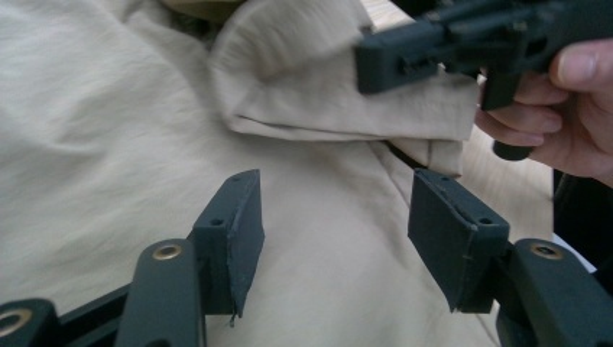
<question>Could you estimate how far the spot at 570,149 is from the camera (inches)?</question>
<answer>approx. 7.8 inches</answer>
<question>How much is the distance from the spot at 341,310 to the spot at 570,149 (inches)?</question>
<answer>approx. 7.1 inches</answer>
<question>What's the depth to the spot at 159,232 (inches)?</question>
<answer>approx. 4.9 inches</answer>
